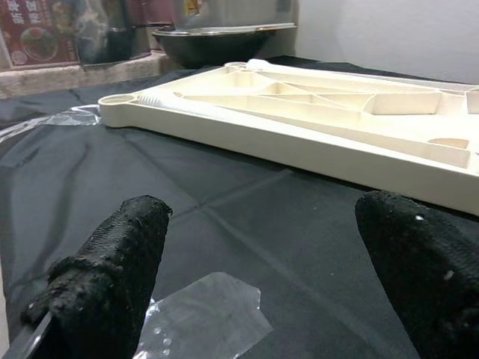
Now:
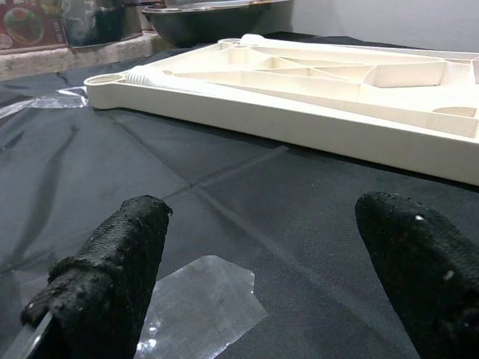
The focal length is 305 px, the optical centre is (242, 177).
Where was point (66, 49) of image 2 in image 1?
[77, 67]
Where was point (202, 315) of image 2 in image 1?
[212, 329]
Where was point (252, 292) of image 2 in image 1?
[258, 307]
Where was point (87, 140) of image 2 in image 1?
[100, 157]
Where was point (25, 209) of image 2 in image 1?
[43, 223]
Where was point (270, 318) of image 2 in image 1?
[275, 332]
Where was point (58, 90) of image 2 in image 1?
[72, 108]
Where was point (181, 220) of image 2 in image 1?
[191, 237]
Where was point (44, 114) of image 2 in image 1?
[59, 131]
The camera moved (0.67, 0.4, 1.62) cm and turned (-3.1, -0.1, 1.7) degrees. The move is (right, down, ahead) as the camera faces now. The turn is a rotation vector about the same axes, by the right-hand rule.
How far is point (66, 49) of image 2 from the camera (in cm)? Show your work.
In image 1: (77, 67)
Lens distortion: small
Without the rotation = (77, 67) rotated by (3.1, 0.1, -1.7) degrees = (71, 53)
Parallax in x = 71 - 66 = 5 px, too small to triangulate
Depth by eye ≈ 90.4 cm
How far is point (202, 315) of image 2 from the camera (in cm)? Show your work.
In image 1: (212, 329)
Lens distortion: small
Without the rotation = (212, 329) rotated by (3.1, 0.1, -1.7) degrees = (217, 310)
Parallax in x = 217 - 202 = 15 px
Pixels from centre = 217 - 242 = -25 px
Depth = (focal length × move right - pixels from centre × move ahead) / parallax = (305 × 0.67 - (-25) × 1.62) / 15 = (204.35 - (-40.5)) / 15 = 244.85 / 15 = 16.3 cm
